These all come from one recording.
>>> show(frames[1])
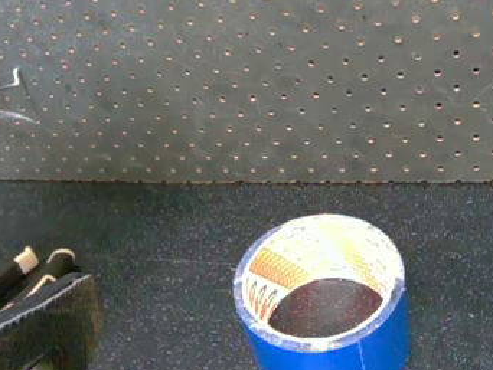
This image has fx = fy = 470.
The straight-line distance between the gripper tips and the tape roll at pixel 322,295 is 20.5 centimeters.
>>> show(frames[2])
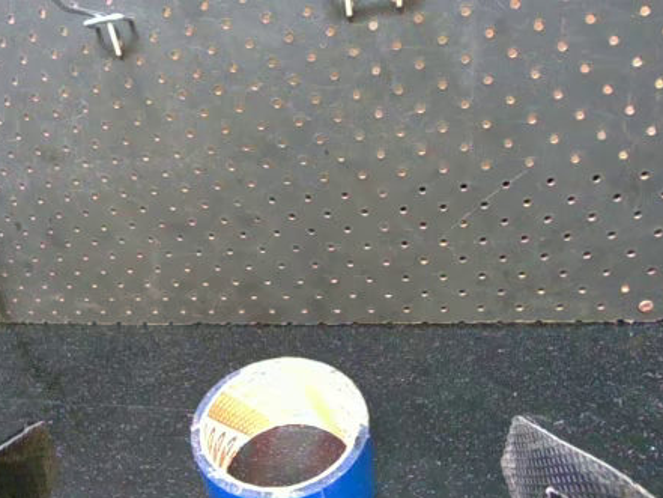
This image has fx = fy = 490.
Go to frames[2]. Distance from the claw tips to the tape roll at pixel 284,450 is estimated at 20.3 centimeters.
